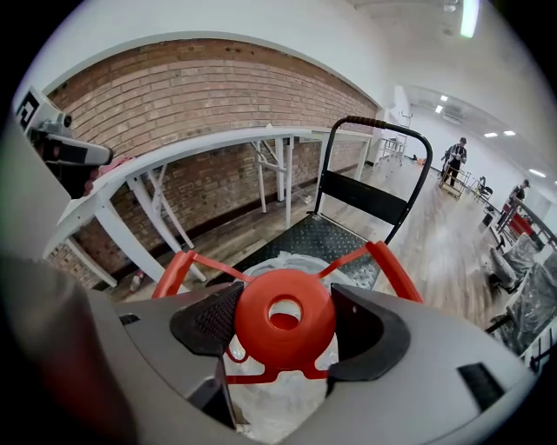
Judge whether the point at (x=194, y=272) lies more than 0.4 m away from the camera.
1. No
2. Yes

2

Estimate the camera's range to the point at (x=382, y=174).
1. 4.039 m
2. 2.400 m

2

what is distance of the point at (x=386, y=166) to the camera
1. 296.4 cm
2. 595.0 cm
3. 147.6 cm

1

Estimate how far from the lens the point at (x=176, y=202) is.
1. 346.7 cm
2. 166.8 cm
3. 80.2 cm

3

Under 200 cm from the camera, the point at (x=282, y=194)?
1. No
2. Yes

2

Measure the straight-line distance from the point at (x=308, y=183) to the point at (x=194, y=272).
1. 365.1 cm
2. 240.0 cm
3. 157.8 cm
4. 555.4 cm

3

